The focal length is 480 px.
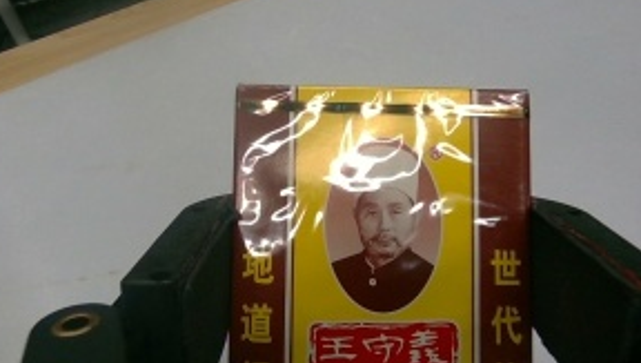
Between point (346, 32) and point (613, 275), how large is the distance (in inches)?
12.40

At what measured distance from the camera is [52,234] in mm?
238

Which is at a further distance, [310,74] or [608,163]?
[310,74]

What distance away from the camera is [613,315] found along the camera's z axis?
0.064 meters

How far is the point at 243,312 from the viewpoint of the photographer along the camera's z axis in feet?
0.266

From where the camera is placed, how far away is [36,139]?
287 mm

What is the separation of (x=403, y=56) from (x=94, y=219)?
0.219 metres

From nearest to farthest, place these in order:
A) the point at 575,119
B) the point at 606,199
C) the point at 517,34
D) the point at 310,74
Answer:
the point at 606,199 < the point at 575,119 < the point at 310,74 < the point at 517,34

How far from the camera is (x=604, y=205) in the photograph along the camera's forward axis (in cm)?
23.9

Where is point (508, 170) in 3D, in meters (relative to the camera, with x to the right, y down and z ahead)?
(0.033, -0.002, 0.085)

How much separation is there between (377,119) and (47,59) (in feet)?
1.177

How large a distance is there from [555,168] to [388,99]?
0.673ft

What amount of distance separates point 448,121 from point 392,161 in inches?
0.51

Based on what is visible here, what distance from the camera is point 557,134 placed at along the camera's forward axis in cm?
27.6

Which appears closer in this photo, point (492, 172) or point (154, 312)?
point (154, 312)

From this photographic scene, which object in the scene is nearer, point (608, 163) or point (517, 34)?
point (608, 163)

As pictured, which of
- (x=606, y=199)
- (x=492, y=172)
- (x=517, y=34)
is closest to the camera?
(x=492, y=172)

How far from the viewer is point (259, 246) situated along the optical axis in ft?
0.270

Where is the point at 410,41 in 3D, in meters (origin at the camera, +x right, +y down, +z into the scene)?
(0.064, -0.099, 0.345)

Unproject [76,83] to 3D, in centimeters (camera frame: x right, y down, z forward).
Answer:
(-16.0, -6.4, 32.1)

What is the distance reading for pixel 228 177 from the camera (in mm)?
260

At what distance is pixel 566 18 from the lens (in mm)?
362

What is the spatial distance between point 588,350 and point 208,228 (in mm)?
61
